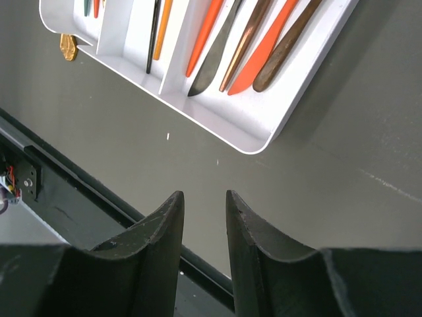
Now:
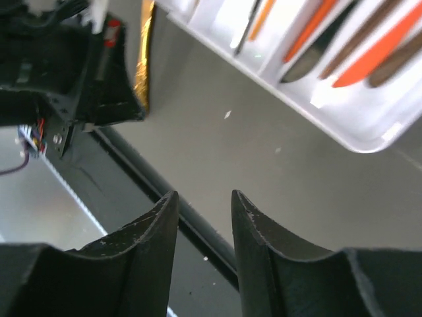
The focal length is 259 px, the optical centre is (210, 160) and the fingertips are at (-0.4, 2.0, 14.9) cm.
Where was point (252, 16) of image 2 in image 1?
[153, 35]
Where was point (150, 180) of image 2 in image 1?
[119, 207]
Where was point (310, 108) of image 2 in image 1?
[213, 119]
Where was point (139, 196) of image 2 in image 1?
[112, 224]
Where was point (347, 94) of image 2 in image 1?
[242, 99]
